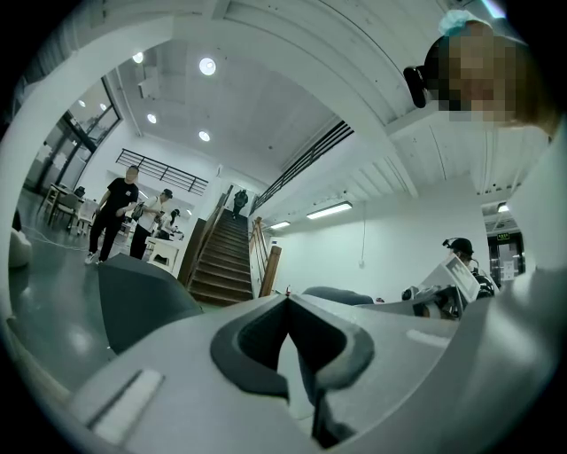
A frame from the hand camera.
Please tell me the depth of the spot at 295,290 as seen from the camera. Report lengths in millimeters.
About 3478 mm
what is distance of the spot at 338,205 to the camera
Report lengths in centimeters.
About 230 cm
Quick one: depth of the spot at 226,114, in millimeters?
About 4095 mm
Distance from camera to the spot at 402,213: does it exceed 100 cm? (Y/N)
Y
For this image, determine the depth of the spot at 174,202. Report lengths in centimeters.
About 492 cm
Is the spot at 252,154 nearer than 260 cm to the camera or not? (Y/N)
N
